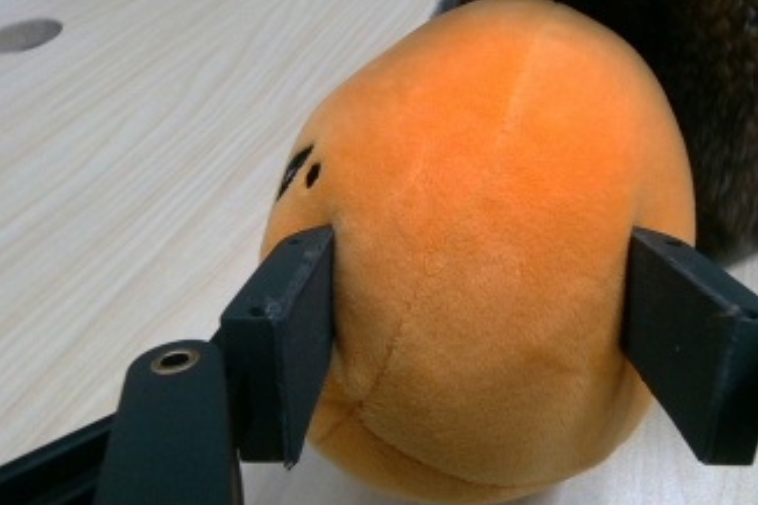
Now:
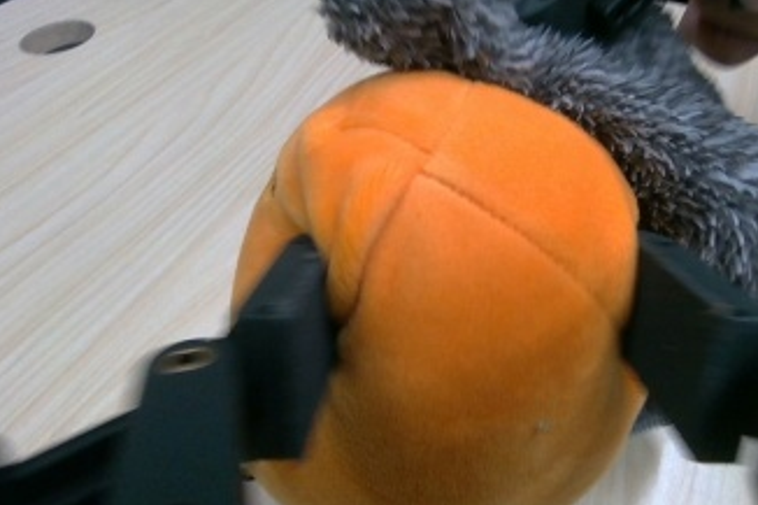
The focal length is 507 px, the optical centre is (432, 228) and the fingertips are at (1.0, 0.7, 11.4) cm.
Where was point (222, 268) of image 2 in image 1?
[216, 251]
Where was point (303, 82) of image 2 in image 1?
[288, 65]
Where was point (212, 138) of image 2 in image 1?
[196, 123]
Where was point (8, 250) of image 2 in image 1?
out of view
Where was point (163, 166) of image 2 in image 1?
[146, 153]
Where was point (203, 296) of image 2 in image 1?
[198, 281]
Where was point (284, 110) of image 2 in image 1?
[271, 93]
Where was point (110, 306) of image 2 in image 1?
[95, 298]
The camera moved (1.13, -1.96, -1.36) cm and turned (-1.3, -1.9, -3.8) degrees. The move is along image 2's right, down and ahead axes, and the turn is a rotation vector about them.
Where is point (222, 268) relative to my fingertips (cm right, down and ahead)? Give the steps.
Match in image 1: (216, 251)
Lens distortion: small
Corrected for the turn = (216, 251) rotated by (1.3, 1.9, 3.8) degrees = (235, 226)
Shift in y = 226 - 268 = -42 px
Pixels from centre = 226 - 228 = -2 px
Depth = (focal length · move down - pixels from centre · move ahead) / shift = (507 · (-1.96) - (-2) · (-1.36)) / (-42) = (-993.72 - 2.72) / (-42) = -996.44 / (-42) = 23.7 cm
Right of the camera = (x - centre x) · depth / focal length = (222 - 432) · 23.7 / 507 = -9.8 cm
Down from the camera = (y - centre y) · depth / focal length = (268 - 228) · 23.7 / 507 = 1.9 cm
Offset = (right, down, depth) - fingertips = (-9.8, 1.9, 23.7) - (1.0, 0.7, 11.4) = (-10.8, 1.2, 12.3) cm
Between the fingers? no
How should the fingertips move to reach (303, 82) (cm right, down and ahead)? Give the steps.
Match in image 1: (288, 65)
Lens distortion: small
Corrected for the turn = (288, 65) rotated by (1.3, 1.9, 3.8) degrees = (316, 45)
Shift in y = 45 - 82 = -37 px
Pixels from centre = 45 - 228 = -183 px
Depth = (focal length · move down - pixels from centre · move ahead) / shift = (507 · (-1.96) - (-183) · (-1.36)) / (-37) = (-993.72 - 248.88) / (-37) = -1242.6 / (-37) = 33.6 cm
Right of the camera = (x - centre x) · depth / focal length = (303 - 432) · 33.6 / 507 = -8.5 cm
Down from the camera = (y - centre y) · depth / focal length = (82 - 228) · 33.6 / 507 = -9.7 cm
Offset = (right, down, depth) - fingertips = (-8.5, -9.7, 33.6) - (1.0, 0.7, 11.4) = (-9.5, -10.4, 22.2) cm
Between the fingers? no
